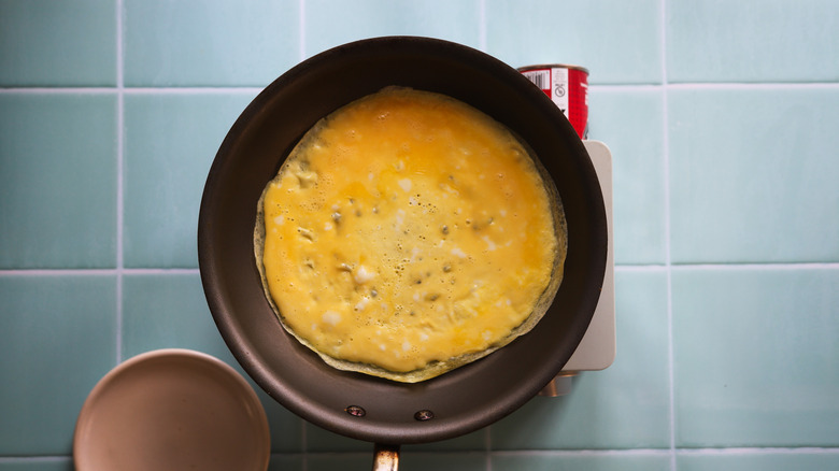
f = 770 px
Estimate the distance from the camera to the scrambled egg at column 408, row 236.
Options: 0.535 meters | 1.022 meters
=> 0.535 meters
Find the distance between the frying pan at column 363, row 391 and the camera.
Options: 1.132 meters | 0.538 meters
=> 0.538 meters
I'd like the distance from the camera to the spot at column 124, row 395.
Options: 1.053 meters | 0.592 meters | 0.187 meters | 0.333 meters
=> 0.592 meters
